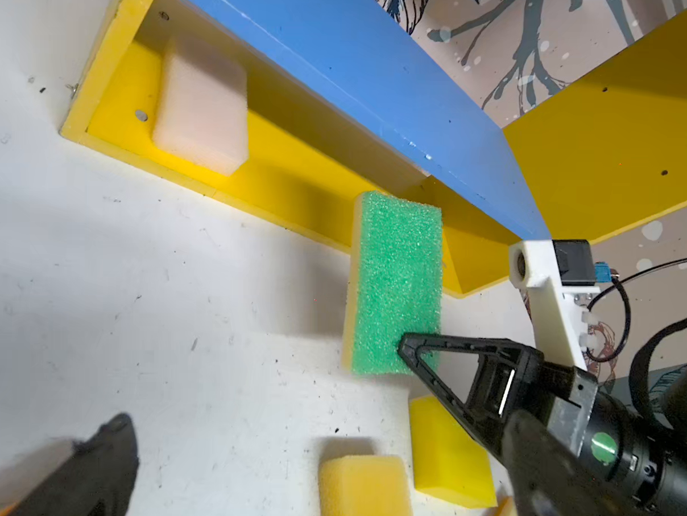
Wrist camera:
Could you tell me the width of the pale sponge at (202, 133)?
73 mm
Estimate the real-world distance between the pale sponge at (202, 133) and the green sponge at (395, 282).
182 mm
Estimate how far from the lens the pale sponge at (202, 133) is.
301 mm
